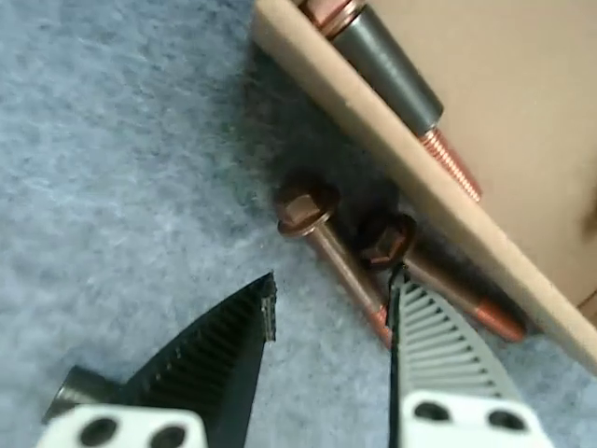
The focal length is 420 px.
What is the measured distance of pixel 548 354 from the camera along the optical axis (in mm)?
158

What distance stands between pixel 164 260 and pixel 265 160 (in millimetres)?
44

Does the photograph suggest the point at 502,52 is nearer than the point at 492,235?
No

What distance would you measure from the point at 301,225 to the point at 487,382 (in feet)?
0.209

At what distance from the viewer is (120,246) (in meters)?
0.128

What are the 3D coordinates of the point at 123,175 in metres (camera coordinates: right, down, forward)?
(-0.051, -0.014, 0.123)

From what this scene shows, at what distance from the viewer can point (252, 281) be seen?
5.37 inches

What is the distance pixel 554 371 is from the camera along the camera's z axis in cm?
16.1

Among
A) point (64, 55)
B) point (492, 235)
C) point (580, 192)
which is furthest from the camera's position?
point (580, 192)

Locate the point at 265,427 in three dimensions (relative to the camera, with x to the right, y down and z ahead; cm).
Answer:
(-1.2, 7.3, 15.2)

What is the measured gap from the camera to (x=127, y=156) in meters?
0.122

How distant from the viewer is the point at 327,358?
0.148m

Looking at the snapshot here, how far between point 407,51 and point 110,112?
86 millimetres

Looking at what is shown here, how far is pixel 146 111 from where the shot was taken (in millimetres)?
119

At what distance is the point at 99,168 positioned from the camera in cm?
12.2

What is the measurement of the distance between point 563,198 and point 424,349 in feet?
0.279

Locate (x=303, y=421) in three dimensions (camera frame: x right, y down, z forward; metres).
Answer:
(0.002, 0.071, 0.153)

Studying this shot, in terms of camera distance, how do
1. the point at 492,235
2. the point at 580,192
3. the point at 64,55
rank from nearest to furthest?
the point at 492,235 → the point at 64,55 → the point at 580,192

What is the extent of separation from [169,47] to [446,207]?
85 mm

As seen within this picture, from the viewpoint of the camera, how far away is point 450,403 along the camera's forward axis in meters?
0.076

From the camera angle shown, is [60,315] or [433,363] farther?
[60,315]

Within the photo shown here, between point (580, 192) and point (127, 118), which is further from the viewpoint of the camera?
point (580, 192)

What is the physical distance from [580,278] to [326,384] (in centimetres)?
9.7
